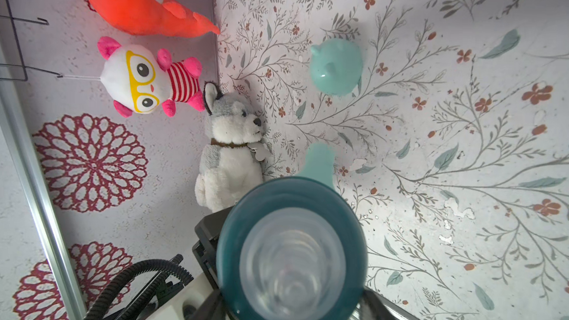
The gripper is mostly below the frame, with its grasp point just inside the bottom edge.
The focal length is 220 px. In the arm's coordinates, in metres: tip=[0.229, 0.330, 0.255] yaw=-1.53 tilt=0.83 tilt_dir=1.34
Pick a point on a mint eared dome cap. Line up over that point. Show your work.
Mint eared dome cap: at (335, 67)
Spot straight below the gripper: (293, 304)
Gap right in the picture ≈ -0.126 m (measured parallel to the ground, though from here the point appears right of the landing spot)
Gap up in the picture ≈ 0.130 m
Picture right, in the arm's axes = (cos(yaw), sin(yaw)) = (cos(-1.53), sin(-1.53)) = (0.041, -0.999)
Picture up, in the arm's axes = (-sin(yaw), cos(yaw)) = (0.999, 0.041)
Move = gap right × picture right + gap up × picture up = -0.126 × (0.041, -0.999) + 0.130 × (0.999, 0.041) = (0.125, 0.131) m
Goal = tip + move = (0.229, 0.330) + (0.125, 0.131) = (0.354, 0.461) m
Length of the move = √(0.125² + 0.131²) = 0.181 m
Lined up before the move (within 0.02 m)? 0.181 ≥ 0.02, so no
